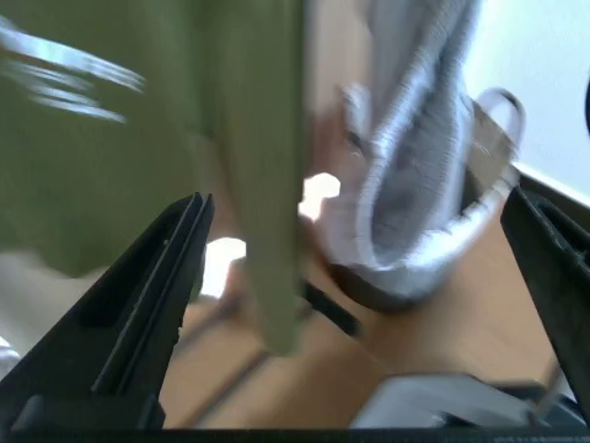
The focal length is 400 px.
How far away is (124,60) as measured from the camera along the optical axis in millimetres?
334

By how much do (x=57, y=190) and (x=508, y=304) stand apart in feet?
3.521

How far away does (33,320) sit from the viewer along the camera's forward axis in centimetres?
76.3

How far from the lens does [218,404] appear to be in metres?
0.895

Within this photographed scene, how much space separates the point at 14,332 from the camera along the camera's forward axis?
73.2cm

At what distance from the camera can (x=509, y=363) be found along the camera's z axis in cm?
96.5

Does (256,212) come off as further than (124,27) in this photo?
Yes

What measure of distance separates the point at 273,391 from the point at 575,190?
112.8 cm

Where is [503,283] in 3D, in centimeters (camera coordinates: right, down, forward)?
(59.4, 17.7, 111.3)

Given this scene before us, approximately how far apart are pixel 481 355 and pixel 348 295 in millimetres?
362

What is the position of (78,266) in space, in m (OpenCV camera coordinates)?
(-0.296, 0.061, 0.575)

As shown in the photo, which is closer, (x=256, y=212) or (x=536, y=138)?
(x=256, y=212)

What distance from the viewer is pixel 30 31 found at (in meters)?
0.327

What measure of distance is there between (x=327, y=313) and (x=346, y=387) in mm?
185

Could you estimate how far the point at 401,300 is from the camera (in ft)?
3.259

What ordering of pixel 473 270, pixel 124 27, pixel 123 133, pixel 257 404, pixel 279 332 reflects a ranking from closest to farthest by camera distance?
pixel 124 27
pixel 123 133
pixel 279 332
pixel 257 404
pixel 473 270

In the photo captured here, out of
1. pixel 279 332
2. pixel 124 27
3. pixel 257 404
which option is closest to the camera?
pixel 124 27

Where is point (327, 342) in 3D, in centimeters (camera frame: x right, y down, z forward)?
(7.9, 29.4, 98.3)

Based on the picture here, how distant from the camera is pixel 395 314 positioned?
103.5 centimetres

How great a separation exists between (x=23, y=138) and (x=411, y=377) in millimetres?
642

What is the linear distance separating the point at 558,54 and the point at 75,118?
121.6 centimetres

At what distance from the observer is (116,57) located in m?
0.332

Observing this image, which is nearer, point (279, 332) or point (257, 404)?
point (279, 332)
